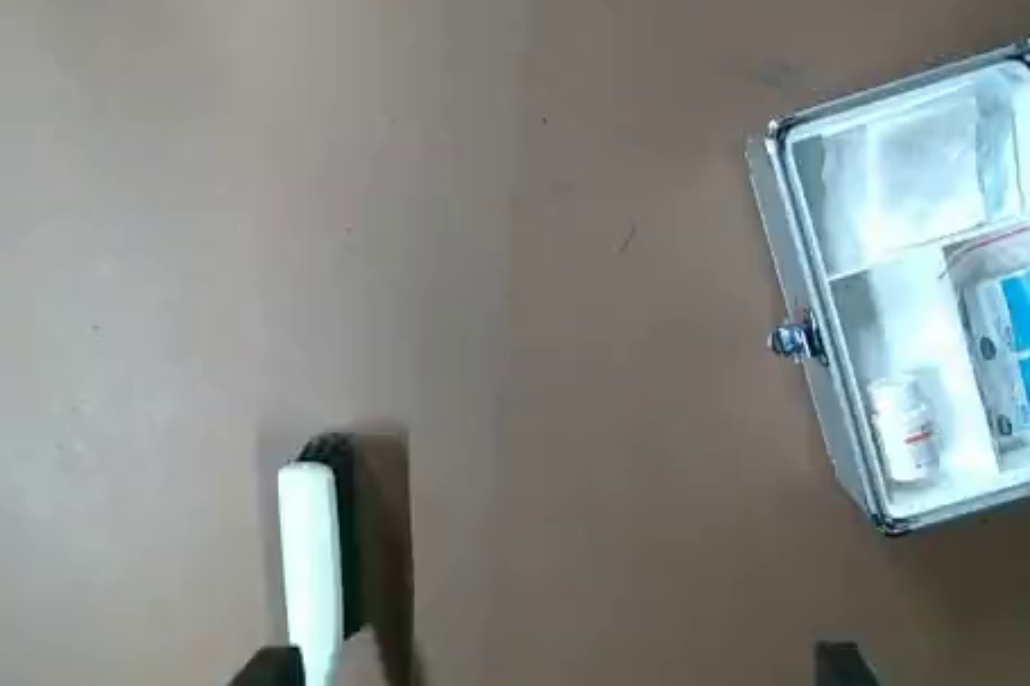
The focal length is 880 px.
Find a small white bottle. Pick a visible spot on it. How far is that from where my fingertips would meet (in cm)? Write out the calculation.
Where the fingertips would meet: pixel (568, 652), depth ≈ 15.6 cm
Small white bottle: pixel (902, 410), depth ≈ 50.4 cm
Ahead = object depth - fingertip depth = 50.4 - 15.6 = 34.8 cm
Right of the fingertips ≈ 17.3 cm
Down from the fingertips ≈ -1.7 cm
Distance = √(ahead² + right² + down²) = √(34.8² + 17.3² + (-1.7)²) = 38.9 cm
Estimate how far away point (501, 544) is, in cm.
63.4
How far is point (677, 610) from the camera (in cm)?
63.7
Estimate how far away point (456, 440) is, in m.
0.625
